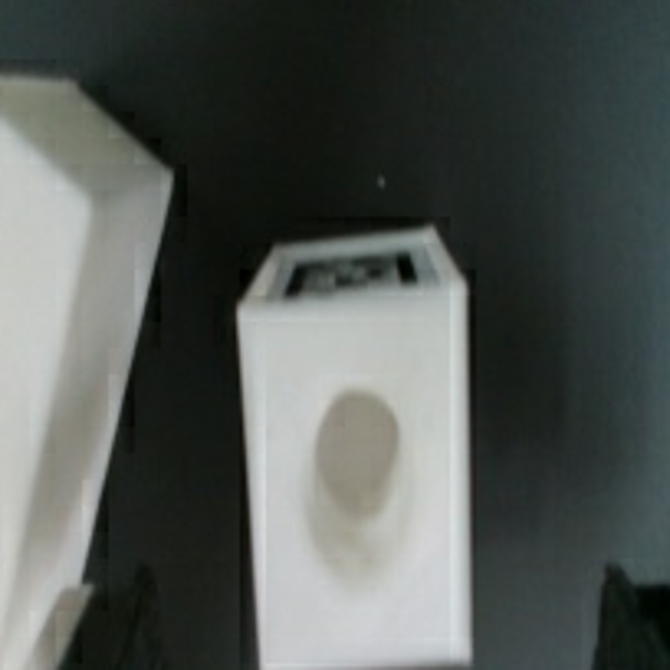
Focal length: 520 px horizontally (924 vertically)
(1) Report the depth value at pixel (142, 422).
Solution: It's roughly 4.2 in from the lens.
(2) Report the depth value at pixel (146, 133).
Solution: It's roughly 3.9 in from the lens.
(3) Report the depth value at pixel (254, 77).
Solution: It's roughly 3.8 in from the lens.
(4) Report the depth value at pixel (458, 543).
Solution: It's roughly 2.9 in from the lens.
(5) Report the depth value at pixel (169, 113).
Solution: It's roughly 3.9 in from the lens.
